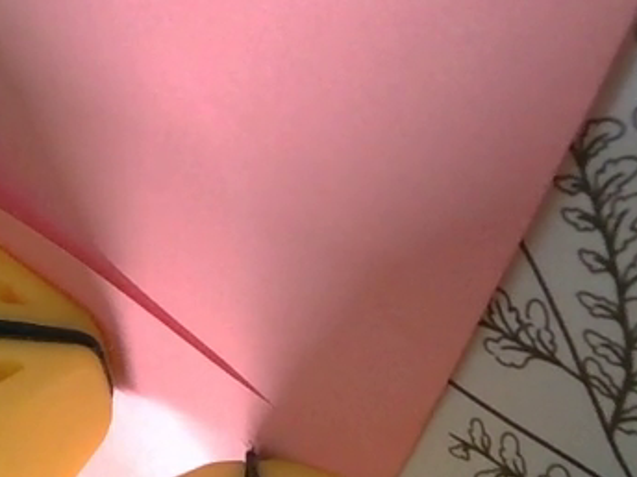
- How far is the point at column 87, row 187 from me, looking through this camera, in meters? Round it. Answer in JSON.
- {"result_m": 0.09}
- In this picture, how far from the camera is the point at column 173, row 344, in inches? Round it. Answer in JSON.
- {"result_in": 4}
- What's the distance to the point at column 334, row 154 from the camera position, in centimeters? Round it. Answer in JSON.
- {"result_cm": 7}
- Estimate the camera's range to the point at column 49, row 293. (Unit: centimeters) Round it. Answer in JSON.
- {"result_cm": 10}
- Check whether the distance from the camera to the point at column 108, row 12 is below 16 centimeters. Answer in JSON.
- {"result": true}
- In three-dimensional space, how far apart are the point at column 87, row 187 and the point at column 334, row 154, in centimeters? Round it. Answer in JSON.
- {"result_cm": 4}
